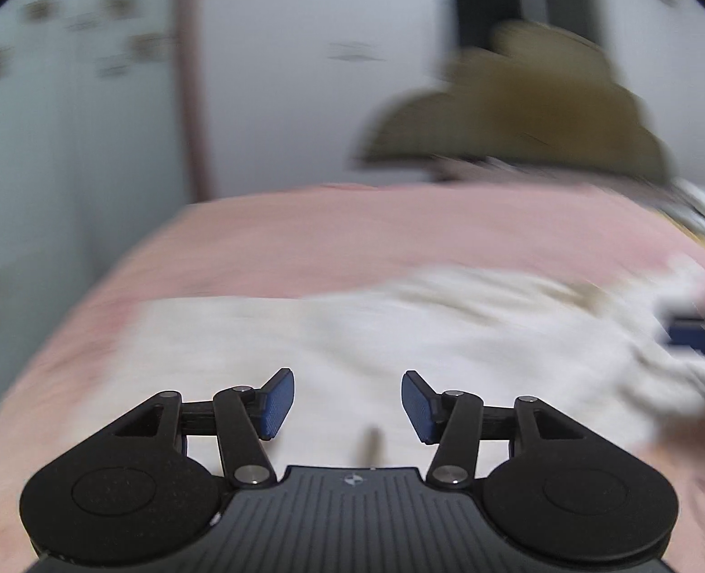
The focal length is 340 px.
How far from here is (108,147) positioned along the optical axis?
79.3cm

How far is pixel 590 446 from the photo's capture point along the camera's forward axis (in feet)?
0.19

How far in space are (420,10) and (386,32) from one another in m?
0.22

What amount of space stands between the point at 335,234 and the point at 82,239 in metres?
0.73

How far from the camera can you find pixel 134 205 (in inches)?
38.42

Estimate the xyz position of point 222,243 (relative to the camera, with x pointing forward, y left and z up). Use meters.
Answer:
(0.487, 0.198, 0.066)

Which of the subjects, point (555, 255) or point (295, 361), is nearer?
point (295, 361)

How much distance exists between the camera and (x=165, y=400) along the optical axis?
8.7 centimetres

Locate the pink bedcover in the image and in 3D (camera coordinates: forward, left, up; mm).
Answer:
(356, 229), at (536, -6, 91)

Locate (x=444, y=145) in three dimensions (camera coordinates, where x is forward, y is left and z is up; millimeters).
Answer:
(1419, -421, 650)

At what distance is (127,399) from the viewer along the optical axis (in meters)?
0.22

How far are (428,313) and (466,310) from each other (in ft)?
0.12

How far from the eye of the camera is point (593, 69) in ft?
3.77

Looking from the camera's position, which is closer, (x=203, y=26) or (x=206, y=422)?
(x=206, y=422)

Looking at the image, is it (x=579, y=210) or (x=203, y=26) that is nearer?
(x=579, y=210)

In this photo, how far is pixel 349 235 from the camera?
51.5 cm

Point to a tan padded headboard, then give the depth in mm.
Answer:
[514,101], 1293 mm

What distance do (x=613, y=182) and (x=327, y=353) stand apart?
184.4 centimetres

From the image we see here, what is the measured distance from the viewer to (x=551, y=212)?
0.61m

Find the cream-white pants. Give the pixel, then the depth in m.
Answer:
(401,337), 0.286 m
